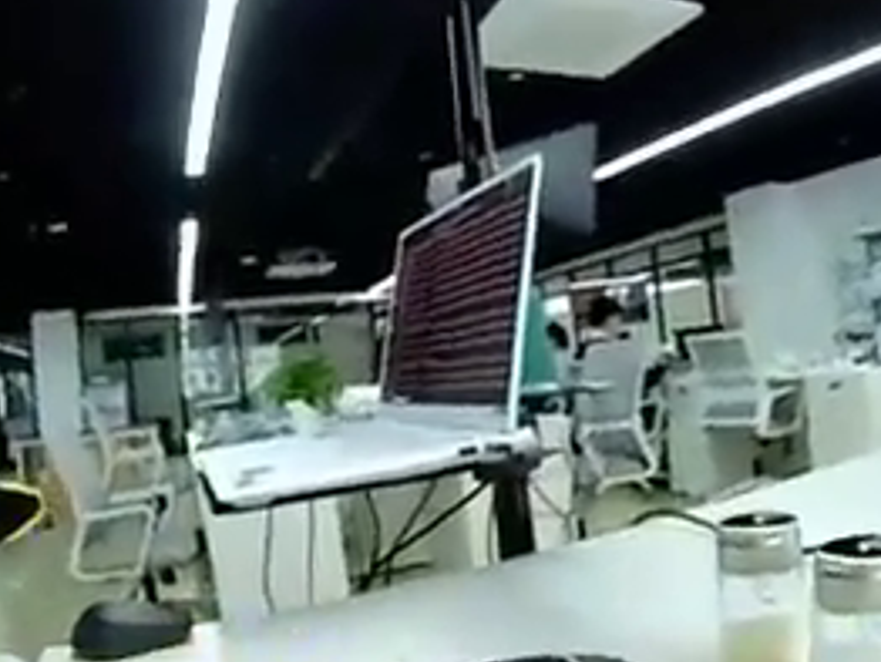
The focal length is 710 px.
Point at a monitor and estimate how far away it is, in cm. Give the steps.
Pixel: (465, 263)
Endpoints: (447, 407), (472, 190)
Apparent span = √((472 − 447)² + (407 − 190)²) = 218 px
True span ≈ 22.9 cm
Depth = focal length × true span / apparent span = 710 × 22.9 / 218 = 74.6 cm
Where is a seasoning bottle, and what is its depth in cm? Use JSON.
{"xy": [764, 616], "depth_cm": 33.0}
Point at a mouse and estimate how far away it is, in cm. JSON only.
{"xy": [122, 630], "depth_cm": 43.2}
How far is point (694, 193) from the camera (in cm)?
554.3
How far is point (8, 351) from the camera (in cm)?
446.0
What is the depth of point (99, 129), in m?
3.814
